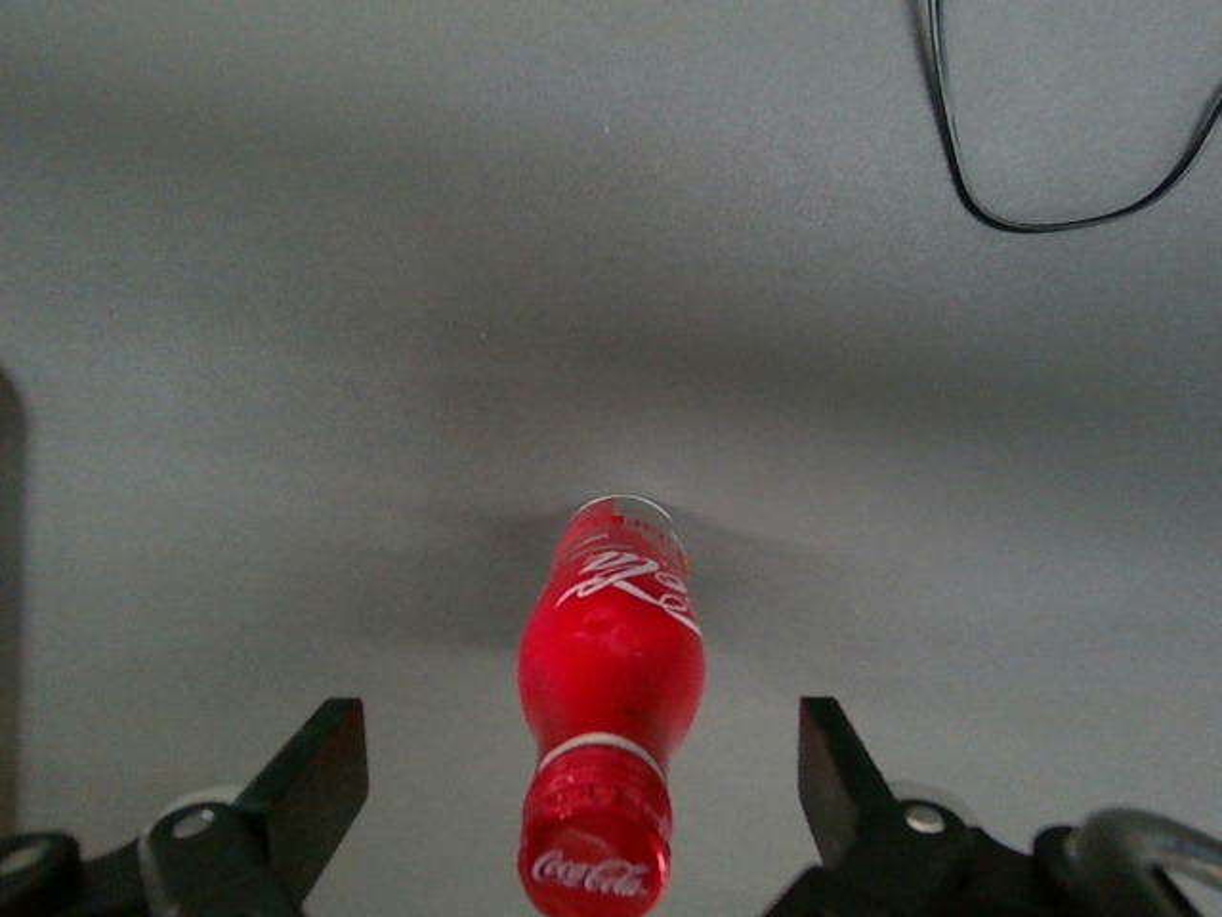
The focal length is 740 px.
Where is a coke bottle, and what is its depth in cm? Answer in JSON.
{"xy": [611, 719], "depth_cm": 15.2}
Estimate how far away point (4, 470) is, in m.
0.31
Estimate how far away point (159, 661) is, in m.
0.32
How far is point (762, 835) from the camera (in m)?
0.33
